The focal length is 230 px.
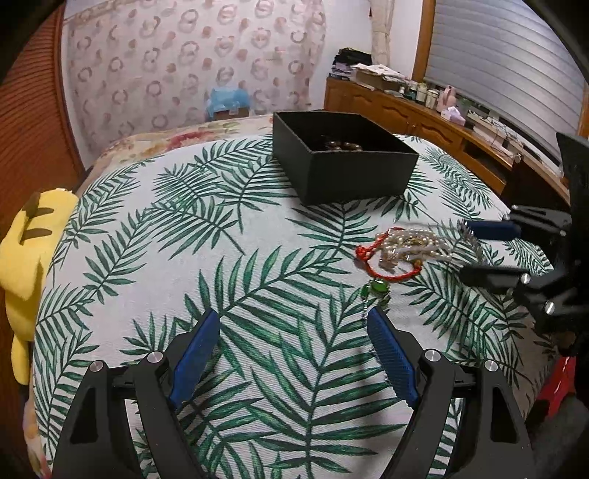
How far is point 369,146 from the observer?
0.27 meters

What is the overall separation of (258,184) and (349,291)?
0.474 feet

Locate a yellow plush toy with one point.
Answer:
[30,251]

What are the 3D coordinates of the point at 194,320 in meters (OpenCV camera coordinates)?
(-0.064, 0.044, 0.130)

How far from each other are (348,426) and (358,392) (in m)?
0.02

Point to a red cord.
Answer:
(372, 258)

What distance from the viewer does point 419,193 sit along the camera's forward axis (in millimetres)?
248

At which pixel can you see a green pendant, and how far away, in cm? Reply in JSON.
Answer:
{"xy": [377, 289], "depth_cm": 14.9}

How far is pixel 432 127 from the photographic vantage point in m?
1.06

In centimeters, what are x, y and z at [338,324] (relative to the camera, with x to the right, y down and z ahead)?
(2.8, 4.7, 13.6)

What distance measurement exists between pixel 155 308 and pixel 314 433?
0.13 meters

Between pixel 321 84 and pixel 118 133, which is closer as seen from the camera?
pixel 118 133

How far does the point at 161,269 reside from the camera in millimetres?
152

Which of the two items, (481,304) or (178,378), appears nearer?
(178,378)

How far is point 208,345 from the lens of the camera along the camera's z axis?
0.10m

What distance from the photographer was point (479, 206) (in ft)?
0.84

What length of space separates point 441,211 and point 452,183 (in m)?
0.11

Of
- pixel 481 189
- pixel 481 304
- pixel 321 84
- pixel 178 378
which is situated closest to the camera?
pixel 178 378

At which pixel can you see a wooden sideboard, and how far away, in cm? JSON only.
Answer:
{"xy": [442, 122], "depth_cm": 98.0}

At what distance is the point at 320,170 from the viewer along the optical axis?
0.18 meters

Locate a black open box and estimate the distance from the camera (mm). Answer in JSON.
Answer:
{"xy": [342, 155], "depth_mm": 173}

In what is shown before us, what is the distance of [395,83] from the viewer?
1.26 metres
